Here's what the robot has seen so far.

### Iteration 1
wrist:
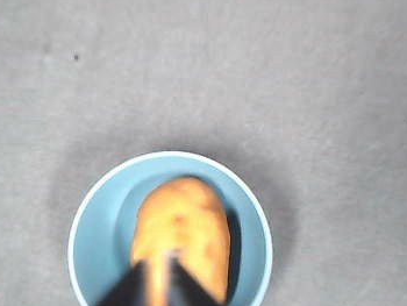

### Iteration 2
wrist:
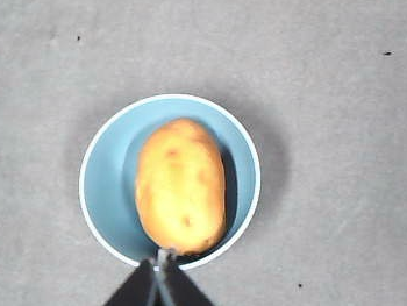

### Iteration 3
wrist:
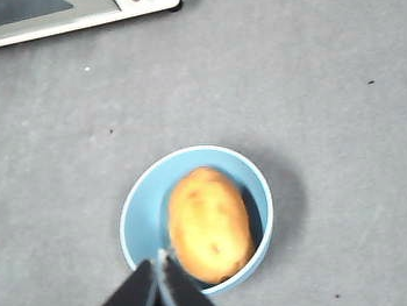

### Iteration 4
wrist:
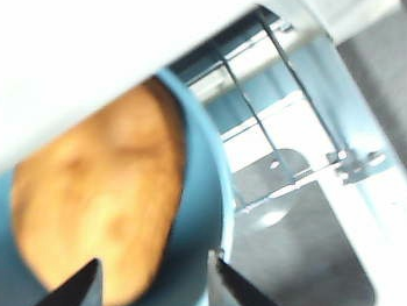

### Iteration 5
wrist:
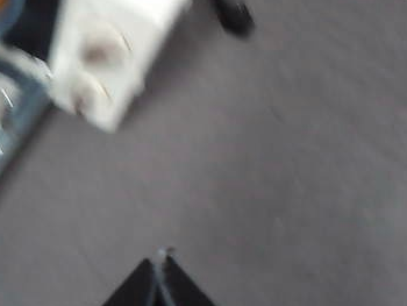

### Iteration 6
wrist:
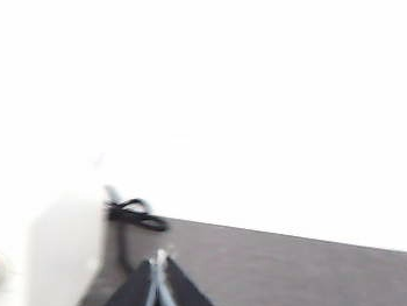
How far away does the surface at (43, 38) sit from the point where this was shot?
Around 74.3 centimeters.

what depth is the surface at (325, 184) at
I'd estimate 78.2 centimeters.

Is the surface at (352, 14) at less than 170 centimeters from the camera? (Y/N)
Y.

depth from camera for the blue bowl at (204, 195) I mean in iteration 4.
The blue bowl at (204, 195) sits about 18.7 centimeters away.

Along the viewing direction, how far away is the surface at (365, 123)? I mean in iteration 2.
It's roughly 39.5 centimeters from the lens.

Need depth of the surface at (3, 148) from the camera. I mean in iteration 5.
I'd say 43.2 centimeters.

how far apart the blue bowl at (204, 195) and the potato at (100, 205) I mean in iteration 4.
About 3.8 centimeters, straight-line.

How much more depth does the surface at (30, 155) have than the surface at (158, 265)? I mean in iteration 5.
Around 35.6 centimeters, I think.

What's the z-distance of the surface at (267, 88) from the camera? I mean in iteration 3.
49.2 centimeters or so.

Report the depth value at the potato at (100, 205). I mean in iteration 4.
The depth is 16.9 centimeters.

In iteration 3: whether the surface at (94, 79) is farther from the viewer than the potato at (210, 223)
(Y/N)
Y.

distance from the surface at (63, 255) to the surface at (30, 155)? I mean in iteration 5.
They're about 10.0 centimeters apart.

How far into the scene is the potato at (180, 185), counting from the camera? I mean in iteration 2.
33.3 centimeters.

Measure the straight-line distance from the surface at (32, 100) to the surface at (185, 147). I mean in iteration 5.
Close to 16.4 centimeters.

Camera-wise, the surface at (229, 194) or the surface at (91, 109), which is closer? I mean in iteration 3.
Looks like the surface at (229, 194).

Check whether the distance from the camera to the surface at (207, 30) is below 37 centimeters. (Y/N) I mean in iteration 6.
N.

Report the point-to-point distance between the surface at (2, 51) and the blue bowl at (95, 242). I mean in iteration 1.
Best guess: 17.9 centimeters.

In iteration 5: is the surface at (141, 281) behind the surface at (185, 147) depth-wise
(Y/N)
N.

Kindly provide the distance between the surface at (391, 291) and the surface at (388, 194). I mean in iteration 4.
About 4.5 centimeters apart.

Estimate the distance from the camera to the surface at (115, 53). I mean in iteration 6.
74.1 centimeters or so.

